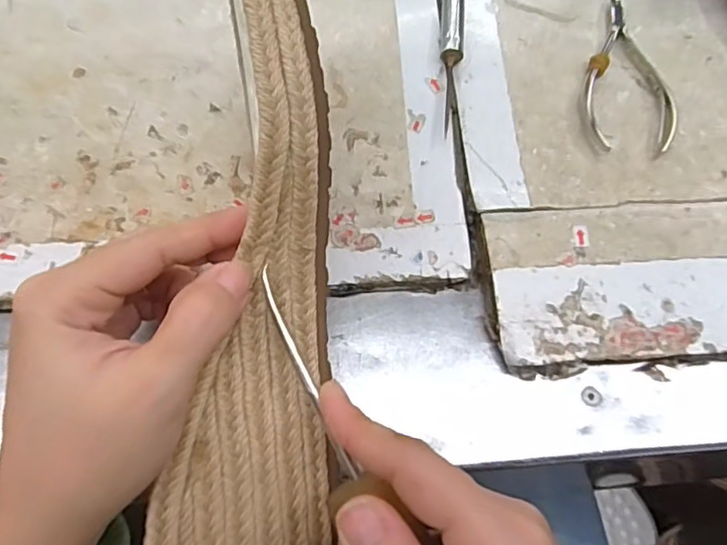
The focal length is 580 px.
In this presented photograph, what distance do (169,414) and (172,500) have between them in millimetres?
36

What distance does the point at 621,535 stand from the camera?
2.482 ft

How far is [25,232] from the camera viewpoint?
0.273 meters

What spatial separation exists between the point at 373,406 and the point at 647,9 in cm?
27.2

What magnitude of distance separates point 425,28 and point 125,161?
178 millimetres

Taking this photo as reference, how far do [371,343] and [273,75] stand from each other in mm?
137

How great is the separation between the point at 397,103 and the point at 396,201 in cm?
5.6

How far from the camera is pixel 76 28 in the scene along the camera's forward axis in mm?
312

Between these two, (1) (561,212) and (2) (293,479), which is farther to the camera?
(1) (561,212)

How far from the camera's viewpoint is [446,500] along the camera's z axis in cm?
18.2

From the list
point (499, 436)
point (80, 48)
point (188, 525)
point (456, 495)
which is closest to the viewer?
point (456, 495)

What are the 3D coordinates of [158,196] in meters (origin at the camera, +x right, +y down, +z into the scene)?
(-0.101, -0.038, 0.283)

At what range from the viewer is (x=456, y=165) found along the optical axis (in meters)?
0.298

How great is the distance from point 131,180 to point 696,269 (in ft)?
0.908

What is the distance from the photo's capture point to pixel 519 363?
266mm

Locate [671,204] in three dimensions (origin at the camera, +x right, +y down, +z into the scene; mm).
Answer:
(153, -34, 288)

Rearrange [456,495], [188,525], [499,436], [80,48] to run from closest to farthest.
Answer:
1. [456,495]
2. [188,525]
3. [499,436]
4. [80,48]

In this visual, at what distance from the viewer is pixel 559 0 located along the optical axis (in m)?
0.328

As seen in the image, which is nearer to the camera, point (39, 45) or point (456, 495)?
point (456, 495)

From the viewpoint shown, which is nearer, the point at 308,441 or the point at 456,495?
the point at 456,495

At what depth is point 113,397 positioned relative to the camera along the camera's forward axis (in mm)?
183

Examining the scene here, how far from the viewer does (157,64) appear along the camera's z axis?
30.6 cm

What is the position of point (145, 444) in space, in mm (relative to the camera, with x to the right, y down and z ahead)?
(-68, 53, 187)
